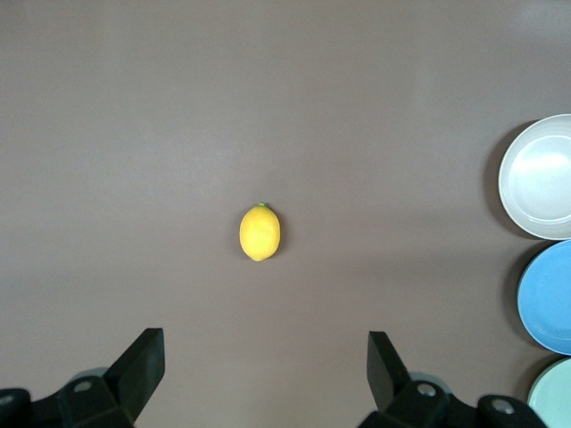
Find out if the surface at (533, 119) is farther than 40 centimeters from the camera
Answer yes or no.
Yes
Could you tell me how far apart the surface at (328, 170) and the surface at (27, 53) really are (cm)?
53.8
the depth at the surface at (225, 68) (cm)?
56.0
What distance separates the surface at (328, 170) from the camera (cm)?
57.1
What is the depth value of the surface at (544, 20) (cm)?
53.2
Estimate how far from the lens the surface at (27, 53) is. [cm]
57.1
